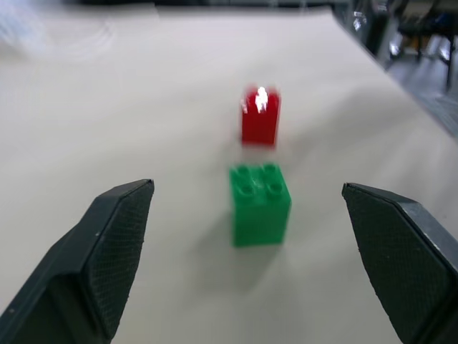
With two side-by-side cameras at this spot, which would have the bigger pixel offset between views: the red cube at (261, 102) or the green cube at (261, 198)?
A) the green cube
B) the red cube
A
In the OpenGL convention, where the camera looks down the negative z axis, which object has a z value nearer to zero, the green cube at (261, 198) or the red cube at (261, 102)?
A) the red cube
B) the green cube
B
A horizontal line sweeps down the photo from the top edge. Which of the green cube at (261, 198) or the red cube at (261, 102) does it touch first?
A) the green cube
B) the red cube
B
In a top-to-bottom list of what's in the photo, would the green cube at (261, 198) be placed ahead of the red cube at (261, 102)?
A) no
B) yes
A
